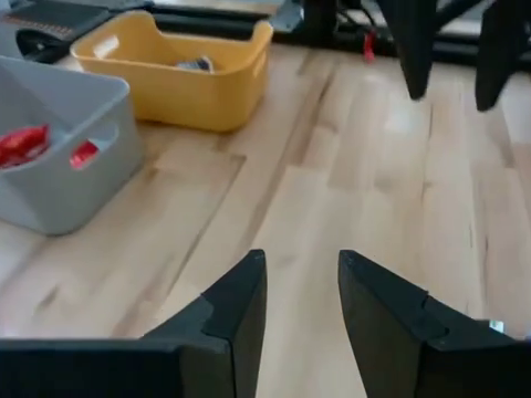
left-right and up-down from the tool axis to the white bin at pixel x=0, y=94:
30.4 centimeters left and 3.4 centimeters up
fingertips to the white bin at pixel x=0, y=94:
43.0 centimeters
